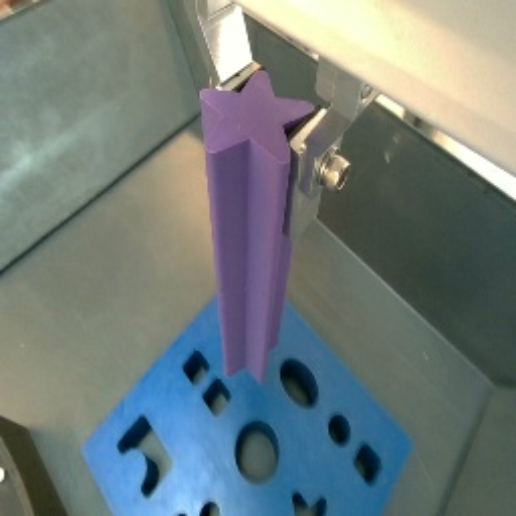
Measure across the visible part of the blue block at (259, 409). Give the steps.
True span ≈ 26.4 cm
Opposite edges: (115, 409), (379, 409)
Span in the image = 379 − 115 = 264 px
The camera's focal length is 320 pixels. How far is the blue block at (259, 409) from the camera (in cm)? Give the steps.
Depth = focal length × true span / span in the image = 320 × 26.4 / 264 = 32.0 cm
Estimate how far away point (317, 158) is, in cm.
10.7
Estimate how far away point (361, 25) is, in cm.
7.0
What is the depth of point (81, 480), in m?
0.326
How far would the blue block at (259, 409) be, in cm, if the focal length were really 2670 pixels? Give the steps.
Depth = focal length × true span / span in the image = 2670 × 26.4 / 264 = 267.0 cm
